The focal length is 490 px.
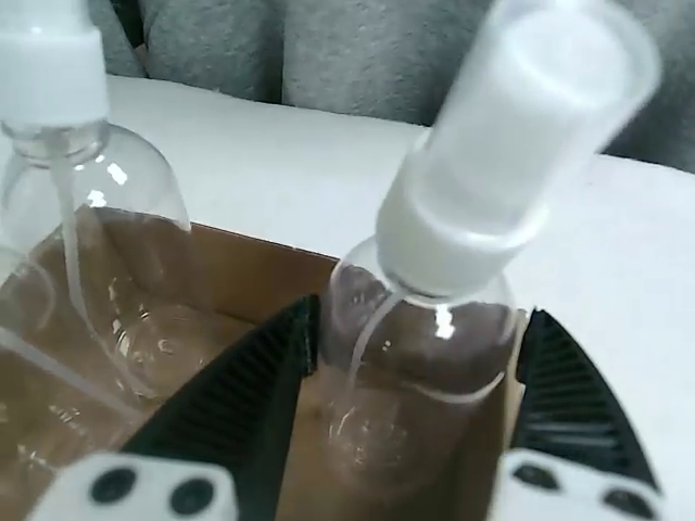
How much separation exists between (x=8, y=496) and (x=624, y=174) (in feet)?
1.108

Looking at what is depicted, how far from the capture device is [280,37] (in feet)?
0.959

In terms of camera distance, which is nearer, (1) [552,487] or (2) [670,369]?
(1) [552,487]

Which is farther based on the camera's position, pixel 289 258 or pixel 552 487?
pixel 289 258

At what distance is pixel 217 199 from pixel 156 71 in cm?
14.4

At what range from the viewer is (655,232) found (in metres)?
0.266

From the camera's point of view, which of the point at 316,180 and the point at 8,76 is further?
the point at 316,180

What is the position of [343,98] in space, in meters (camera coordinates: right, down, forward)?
(-0.009, -0.103, 0.310)

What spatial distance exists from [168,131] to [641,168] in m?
0.295

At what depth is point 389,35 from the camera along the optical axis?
0.270 metres

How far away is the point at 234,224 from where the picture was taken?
253mm

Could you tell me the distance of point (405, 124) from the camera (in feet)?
1.055

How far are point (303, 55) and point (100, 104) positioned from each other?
8.08 inches

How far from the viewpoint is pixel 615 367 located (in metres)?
0.208

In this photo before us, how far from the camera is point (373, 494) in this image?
16.6 centimetres

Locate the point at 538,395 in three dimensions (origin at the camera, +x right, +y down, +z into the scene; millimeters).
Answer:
(36, 27, 97)

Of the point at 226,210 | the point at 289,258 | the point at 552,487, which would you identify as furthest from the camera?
the point at 226,210

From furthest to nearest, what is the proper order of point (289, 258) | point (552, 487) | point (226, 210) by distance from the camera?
1. point (226, 210)
2. point (289, 258)
3. point (552, 487)

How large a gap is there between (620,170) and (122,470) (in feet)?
1.030

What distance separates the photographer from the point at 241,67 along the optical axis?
1.031 ft

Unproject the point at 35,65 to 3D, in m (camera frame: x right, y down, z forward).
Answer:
(-0.062, -0.037, 0.094)

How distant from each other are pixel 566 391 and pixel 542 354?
0.014 meters

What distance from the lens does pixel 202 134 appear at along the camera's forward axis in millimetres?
306
